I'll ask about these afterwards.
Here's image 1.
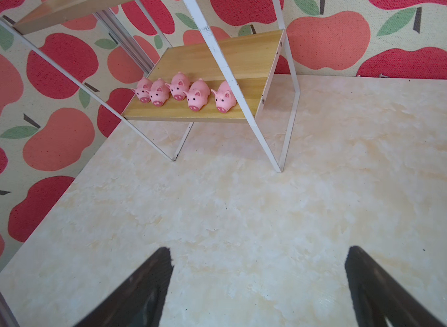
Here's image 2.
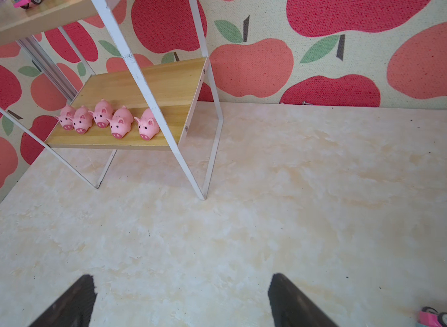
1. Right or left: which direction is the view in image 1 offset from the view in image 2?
Left.
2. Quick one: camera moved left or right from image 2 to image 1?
Left.
